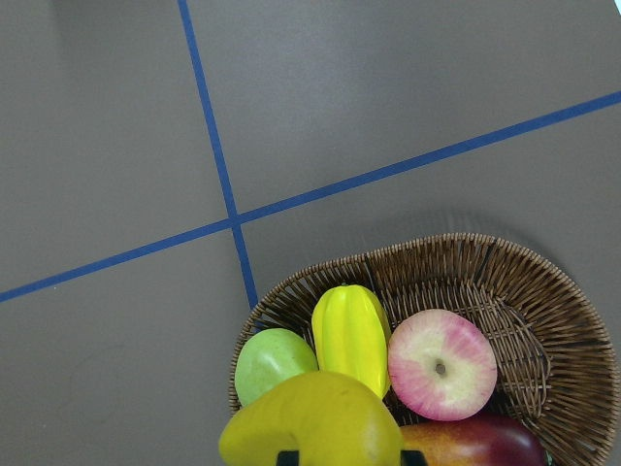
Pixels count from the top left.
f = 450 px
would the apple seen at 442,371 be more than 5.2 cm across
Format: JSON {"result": true}
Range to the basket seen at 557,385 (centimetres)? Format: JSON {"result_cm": 36.2}
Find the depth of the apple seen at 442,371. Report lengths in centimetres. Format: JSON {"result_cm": 32.8}
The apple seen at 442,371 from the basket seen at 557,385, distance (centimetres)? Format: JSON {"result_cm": 11.1}
